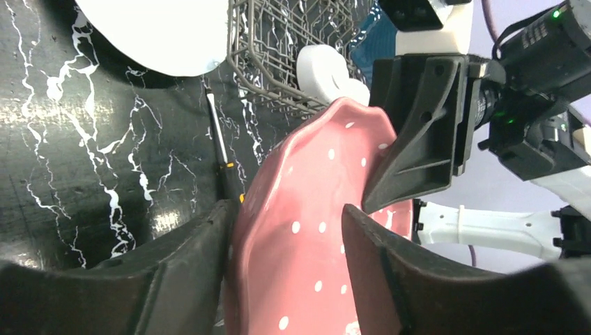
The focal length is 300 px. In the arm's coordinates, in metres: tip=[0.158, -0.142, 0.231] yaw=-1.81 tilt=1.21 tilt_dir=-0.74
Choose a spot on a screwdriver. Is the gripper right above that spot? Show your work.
Screwdriver: pixel (228, 167)
Where the gripper would land: (279, 206)
Offset right in the image ≈ 0.131 m (measured parallel to the ground, though from here the point appears left of the landing spot)
Offset up in the image ≈ 0.040 m
Image right, in the arm's axes = (cos(yaw), sin(yaw)) = (cos(-1.81), sin(-1.81)) = (-0.237, -0.972)
Image up, in the arm's axes = (-sin(yaw), cos(yaw)) = (0.972, -0.237)
Move = offset right · image right + offset up · image up = 0.131 · (-0.237, -0.972) + 0.040 · (0.972, -0.237) = (0.008, -0.137) m
Goal = tip + move = (0.158, -0.142) + (0.008, -0.137) = (0.166, -0.279) m
Length of the move = √(0.008² + (-0.137)²) = 0.137 m
Lined up (within 0.02 m)? 0.137 ≥ 0.02, so no
